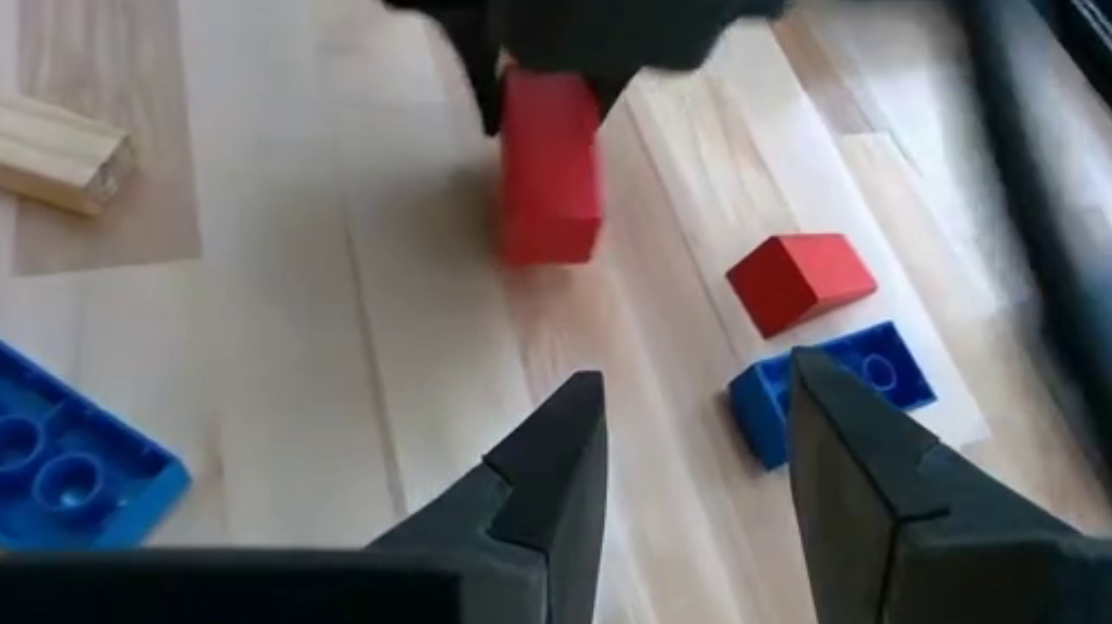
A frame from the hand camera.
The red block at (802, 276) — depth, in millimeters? The red block at (802, 276) sits about 252 millimeters away.
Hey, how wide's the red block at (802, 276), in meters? That'd be about 0.030 meters.
